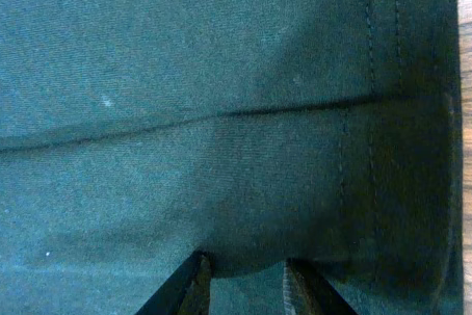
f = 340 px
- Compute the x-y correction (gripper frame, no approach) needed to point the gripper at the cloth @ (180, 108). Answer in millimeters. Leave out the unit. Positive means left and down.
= [19, -41]
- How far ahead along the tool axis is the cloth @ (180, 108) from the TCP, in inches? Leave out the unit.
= 0.9
